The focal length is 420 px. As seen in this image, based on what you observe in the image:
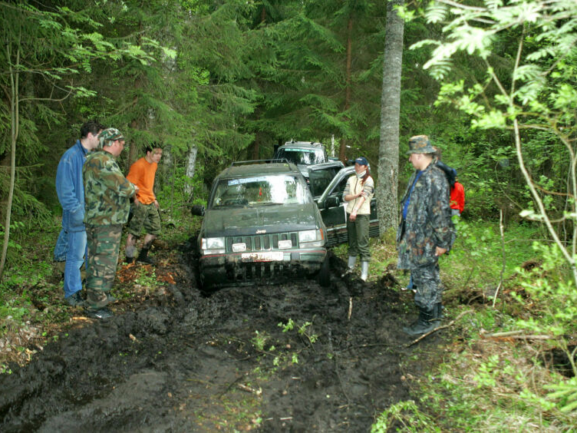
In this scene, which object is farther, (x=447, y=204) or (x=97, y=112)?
(x=97, y=112)

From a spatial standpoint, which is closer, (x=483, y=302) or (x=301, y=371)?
(x=301, y=371)

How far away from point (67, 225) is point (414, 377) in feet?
14.2

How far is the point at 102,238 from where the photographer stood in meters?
4.99

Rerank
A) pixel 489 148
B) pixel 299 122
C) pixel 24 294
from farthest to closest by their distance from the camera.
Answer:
1. pixel 299 122
2. pixel 489 148
3. pixel 24 294

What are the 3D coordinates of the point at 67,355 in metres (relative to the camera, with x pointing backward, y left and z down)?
(-4.09, 2.17, 1.37)

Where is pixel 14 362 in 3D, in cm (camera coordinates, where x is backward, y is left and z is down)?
(-391, 257, 138)

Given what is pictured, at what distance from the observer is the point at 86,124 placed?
5134 mm

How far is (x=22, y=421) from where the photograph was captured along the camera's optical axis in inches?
124

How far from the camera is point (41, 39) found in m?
5.49

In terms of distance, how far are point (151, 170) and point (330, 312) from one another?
411 centimetres

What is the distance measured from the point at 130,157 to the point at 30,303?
5332mm

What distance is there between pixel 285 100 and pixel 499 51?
7.60 metres

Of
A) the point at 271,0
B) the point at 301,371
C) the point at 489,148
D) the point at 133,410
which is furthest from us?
the point at 271,0

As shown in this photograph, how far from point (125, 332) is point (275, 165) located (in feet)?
14.1

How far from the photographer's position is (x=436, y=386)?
144 inches

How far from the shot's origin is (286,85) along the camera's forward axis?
17922 millimetres

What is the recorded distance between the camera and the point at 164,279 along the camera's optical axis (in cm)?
675

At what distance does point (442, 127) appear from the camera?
533 inches

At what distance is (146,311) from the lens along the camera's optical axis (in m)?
5.23

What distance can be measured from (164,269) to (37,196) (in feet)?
11.9

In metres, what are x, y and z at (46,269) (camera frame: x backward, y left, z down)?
(-6.42, 3.74, 0.82)

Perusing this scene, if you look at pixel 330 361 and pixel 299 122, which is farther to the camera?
pixel 299 122
